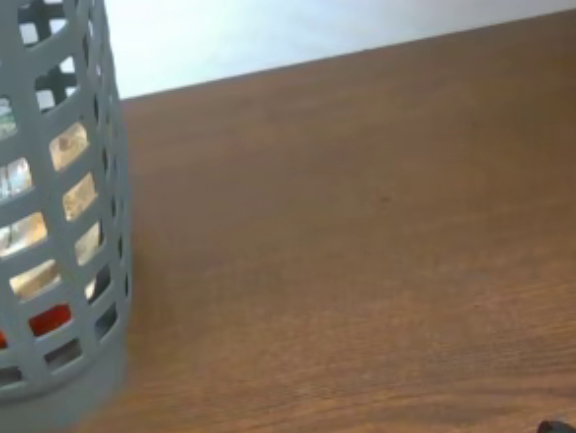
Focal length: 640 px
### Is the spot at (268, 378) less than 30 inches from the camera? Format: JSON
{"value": true}

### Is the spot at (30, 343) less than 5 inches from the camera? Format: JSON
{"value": false}

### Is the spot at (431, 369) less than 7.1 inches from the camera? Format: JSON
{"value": false}

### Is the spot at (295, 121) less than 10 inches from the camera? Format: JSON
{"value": false}

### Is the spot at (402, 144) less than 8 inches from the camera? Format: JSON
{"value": false}

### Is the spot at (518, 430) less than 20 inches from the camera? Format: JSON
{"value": true}

